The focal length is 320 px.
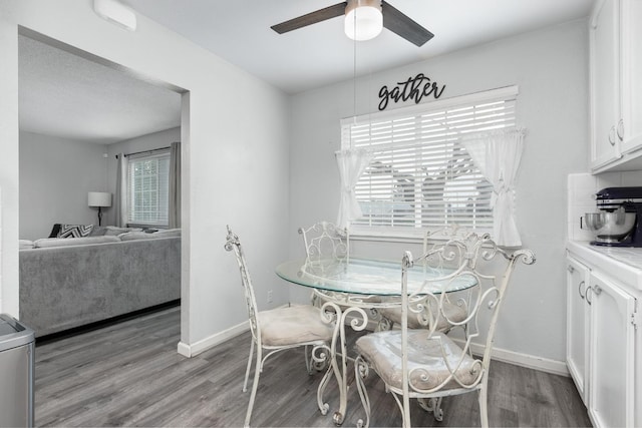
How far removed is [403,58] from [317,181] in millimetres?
1440

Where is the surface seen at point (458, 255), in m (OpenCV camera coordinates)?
(1.12, 0.34, 2.57)

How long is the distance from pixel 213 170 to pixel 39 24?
4.46ft

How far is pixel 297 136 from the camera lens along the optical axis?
3.61 metres

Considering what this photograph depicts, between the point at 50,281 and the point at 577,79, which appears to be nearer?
the point at 577,79

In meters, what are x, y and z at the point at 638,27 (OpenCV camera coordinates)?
(1.46, -0.86, 1.45)

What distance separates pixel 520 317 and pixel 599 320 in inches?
38.5

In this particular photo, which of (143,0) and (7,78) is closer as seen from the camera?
(7,78)

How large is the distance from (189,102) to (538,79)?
2.67 m

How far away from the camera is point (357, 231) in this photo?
10.4ft

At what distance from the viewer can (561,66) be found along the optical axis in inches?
88.5

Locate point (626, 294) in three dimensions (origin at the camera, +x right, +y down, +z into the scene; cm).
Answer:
(114, 30, 118)

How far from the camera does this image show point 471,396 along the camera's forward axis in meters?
1.99

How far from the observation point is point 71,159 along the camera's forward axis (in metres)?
6.20

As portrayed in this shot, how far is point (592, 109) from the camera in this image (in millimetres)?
2082

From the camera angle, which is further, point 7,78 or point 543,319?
point 543,319

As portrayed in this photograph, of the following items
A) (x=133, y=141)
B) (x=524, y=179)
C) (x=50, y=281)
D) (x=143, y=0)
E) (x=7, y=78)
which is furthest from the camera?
(x=133, y=141)

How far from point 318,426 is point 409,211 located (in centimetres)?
187

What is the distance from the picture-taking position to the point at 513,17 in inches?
85.5

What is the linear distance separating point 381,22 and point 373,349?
5.38 ft

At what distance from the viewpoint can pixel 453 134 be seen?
105 inches

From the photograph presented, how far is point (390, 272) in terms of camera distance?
2.09 meters

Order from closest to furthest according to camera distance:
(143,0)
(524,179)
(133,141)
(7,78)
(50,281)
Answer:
(7,78), (143,0), (524,179), (50,281), (133,141)
